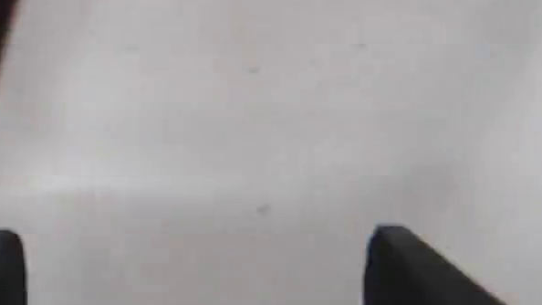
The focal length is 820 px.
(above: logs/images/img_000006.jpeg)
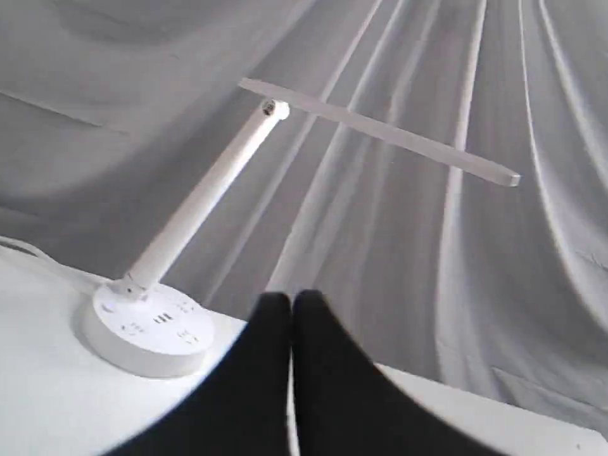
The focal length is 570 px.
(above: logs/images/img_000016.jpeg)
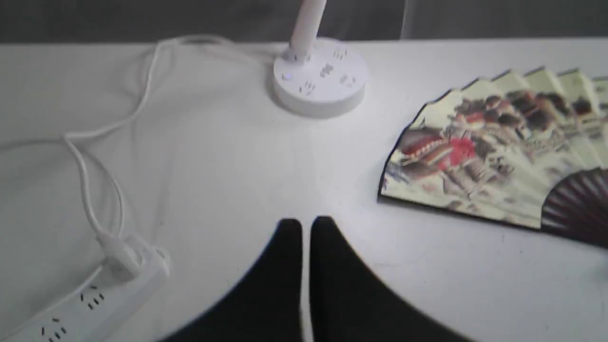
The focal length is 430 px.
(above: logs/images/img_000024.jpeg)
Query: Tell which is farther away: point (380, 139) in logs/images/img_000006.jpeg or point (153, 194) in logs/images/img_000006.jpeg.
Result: point (380, 139) in logs/images/img_000006.jpeg
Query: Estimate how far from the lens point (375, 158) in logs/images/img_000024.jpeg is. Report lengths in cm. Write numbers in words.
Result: fifty-nine centimetres
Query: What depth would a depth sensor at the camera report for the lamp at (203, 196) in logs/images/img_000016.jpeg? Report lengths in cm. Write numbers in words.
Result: sixty-one centimetres
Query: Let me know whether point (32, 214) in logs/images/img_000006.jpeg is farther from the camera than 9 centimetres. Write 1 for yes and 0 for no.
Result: 1
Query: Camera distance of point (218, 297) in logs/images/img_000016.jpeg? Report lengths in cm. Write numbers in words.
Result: one hundred fifty-five centimetres
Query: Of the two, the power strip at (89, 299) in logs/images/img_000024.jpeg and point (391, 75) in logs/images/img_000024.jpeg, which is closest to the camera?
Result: the power strip at (89, 299) in logs/images/img_000024.jpeg
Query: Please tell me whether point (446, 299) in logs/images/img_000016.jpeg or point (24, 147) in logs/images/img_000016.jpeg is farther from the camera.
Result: point (446, 299) in logs/images/img_000016.jpeg
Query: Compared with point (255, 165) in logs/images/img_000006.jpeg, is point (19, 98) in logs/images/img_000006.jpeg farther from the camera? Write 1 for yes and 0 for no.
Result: 0
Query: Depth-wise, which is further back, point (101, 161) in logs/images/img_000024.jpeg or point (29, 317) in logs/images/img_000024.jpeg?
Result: point (101, 161) in logs/images/img_000024.jpeg
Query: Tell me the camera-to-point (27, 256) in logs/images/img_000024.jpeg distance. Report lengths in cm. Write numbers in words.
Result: fifty centimetres
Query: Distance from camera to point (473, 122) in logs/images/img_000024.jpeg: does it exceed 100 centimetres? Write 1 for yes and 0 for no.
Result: 0
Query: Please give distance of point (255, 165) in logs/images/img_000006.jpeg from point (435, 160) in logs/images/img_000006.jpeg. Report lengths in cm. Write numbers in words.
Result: five centimetres
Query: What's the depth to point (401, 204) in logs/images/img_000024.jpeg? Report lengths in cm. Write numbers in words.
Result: fifty-four centimetres
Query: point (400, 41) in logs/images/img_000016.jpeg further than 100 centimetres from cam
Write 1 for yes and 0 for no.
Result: 1
